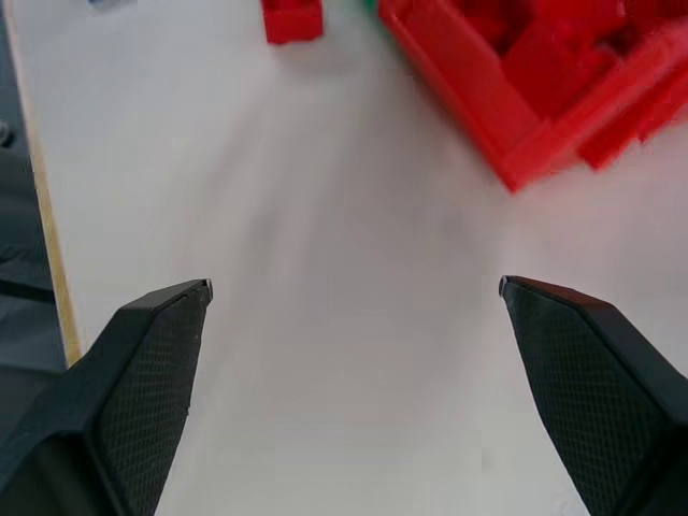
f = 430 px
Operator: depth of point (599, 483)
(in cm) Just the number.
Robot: 6.6
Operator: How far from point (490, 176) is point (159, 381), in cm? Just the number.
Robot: 18.1
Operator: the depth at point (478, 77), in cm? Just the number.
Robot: 18.0
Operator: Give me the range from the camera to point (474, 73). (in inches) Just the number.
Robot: 7.1
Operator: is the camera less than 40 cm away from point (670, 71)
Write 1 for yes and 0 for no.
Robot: 1
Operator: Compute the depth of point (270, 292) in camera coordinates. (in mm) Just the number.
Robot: 182
